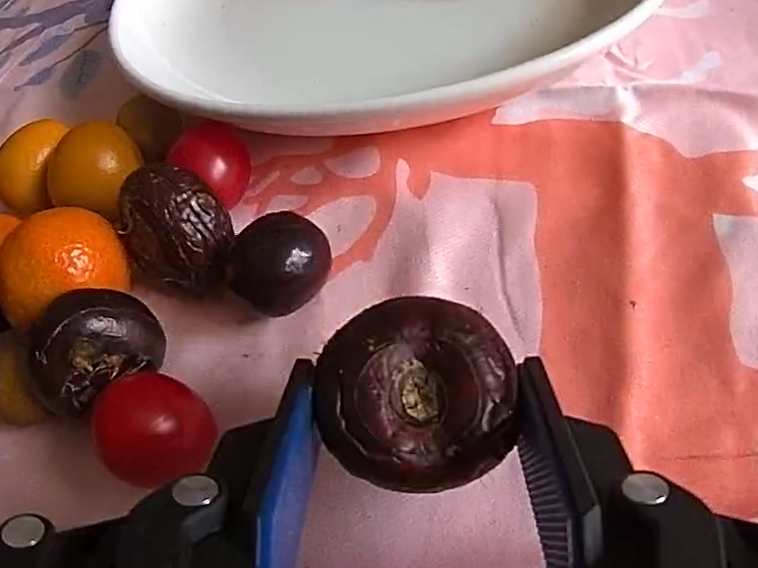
Cropping in from just one edge, from which edge, bottom or top, would the red fruit at (x=154, y=434) survive longer than the dark plum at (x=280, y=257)?
Answer:
Top
If you cropped rows off the top of the photo one at a time, which of the dark plum or the red fruit at (x=154, y=434) would disappear first?
Answer:
The dark plum
Copying the photo's arrangement of the dark purple wrinkled fruit at (x=417, y=381) and the dark plum onto a shelf, which side would the dark purple wrinkled fruit at (x=417, y=381) occupy, left or right?
Answer:
Right
